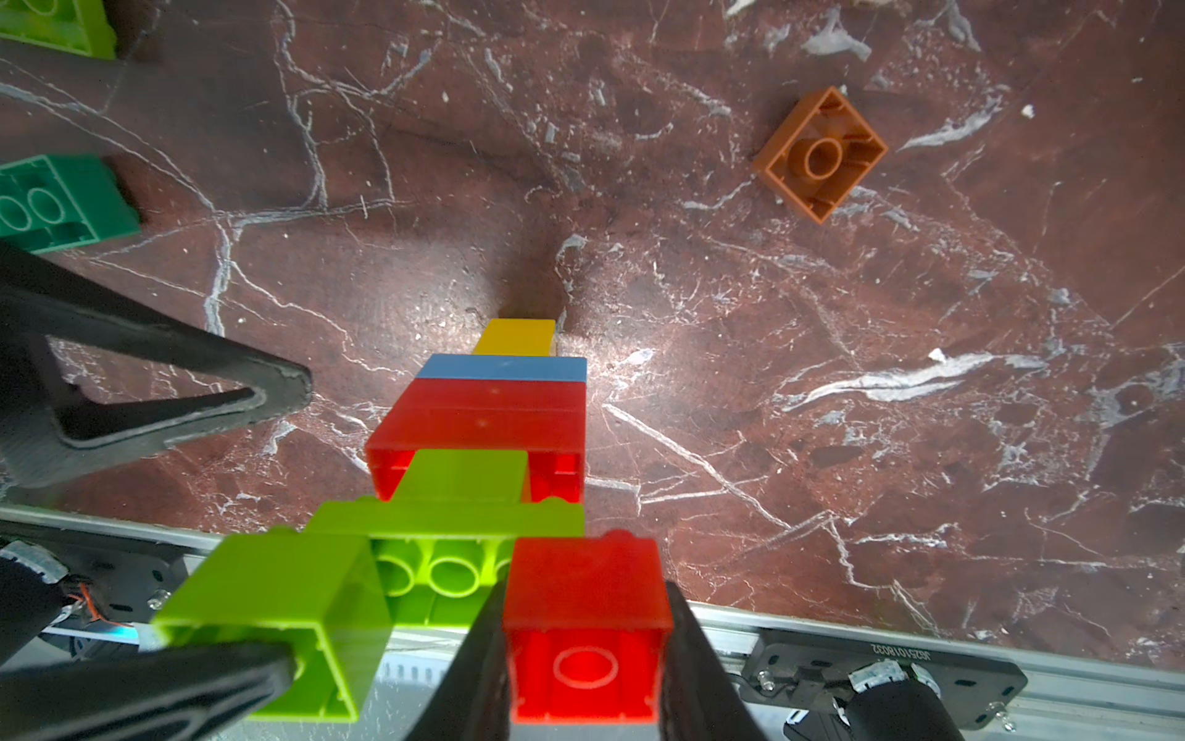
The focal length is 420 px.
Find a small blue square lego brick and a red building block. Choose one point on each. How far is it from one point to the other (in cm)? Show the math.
Small blue square lego brick: pixel (446, 366), depth ≈ 15.7 cm
Red building block: pixel (586, 613), depth ≈ 7.8 cm
Gap across the image ≈ 6.7 cm
Depth gap = 15.7 - 7.8 = 7.9 cm
Distance = sqrt(gap across the image^2 + depth gap^2) = sqrt(6.7^2 + 7.9^2) = 10.4 cm
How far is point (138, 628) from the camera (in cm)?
31.6
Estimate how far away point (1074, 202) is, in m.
0.180
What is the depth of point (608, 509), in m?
0.261
